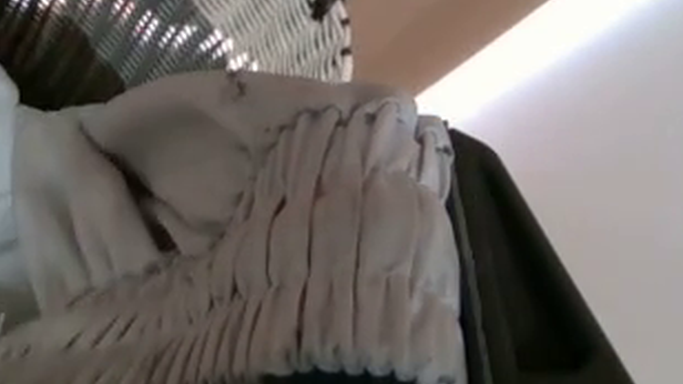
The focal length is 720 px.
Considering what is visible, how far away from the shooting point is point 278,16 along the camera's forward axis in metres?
0.598

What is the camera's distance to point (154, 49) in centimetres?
67.8

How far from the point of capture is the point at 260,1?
602 millimetres

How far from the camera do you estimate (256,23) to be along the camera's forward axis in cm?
61.4

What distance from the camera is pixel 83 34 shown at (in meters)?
0.699

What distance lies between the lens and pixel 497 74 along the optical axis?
1.009 meters

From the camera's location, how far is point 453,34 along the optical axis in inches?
41.74
